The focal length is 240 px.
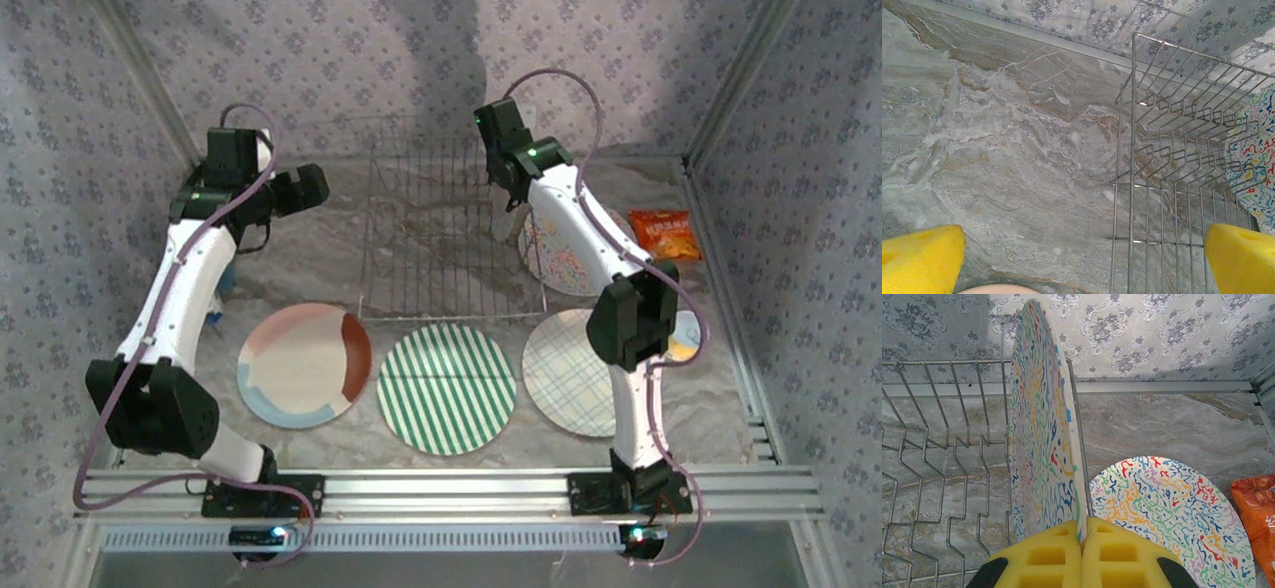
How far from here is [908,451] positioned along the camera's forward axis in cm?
31.5

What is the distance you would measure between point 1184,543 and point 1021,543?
31.4 centimetres

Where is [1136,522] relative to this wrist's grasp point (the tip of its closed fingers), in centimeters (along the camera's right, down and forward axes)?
(7.6, 7.4, 22.8)

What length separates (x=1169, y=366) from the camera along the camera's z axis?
0.422 metres

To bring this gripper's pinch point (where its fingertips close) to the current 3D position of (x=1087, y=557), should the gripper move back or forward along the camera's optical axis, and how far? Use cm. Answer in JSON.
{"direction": "back", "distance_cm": 3.0}

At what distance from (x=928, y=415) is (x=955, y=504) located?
0.137 m

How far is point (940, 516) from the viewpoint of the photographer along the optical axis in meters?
0.287

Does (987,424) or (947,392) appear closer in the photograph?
(987,424)

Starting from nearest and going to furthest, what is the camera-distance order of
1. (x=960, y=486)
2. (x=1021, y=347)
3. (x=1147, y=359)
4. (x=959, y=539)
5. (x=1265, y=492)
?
(x=1021, y=347)
(x=959, y=539)
(x=960, y=486)
(x=1265, y=492)
(x=1147, y=359)

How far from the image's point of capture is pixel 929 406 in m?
0.344

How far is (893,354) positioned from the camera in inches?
12.46

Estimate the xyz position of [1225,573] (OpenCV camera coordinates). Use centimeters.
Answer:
(19.3, 17.4, 31.3)

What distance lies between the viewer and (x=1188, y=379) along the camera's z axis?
46.8 centimetres

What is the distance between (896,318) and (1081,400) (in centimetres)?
25.5

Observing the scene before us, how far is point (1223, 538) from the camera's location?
1.085ft

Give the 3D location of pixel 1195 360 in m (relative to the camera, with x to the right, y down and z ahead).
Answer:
(0.203, -0.142, 0.416)

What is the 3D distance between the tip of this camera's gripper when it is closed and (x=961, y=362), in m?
0.235

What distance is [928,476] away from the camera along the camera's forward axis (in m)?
0.306

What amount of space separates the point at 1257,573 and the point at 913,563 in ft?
1.436

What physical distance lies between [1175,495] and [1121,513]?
8.7cm

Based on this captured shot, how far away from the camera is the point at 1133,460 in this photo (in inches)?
13.75

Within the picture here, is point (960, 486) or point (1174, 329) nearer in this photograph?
point (960, 486)

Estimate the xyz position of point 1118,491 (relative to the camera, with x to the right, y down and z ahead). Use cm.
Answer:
(5.4, 7.0, 33.5)

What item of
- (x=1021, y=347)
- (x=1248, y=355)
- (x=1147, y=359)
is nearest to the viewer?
(x=1021, y=347)

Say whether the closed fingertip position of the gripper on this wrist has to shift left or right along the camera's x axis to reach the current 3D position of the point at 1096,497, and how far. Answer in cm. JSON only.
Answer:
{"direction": "right", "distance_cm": 2.2}
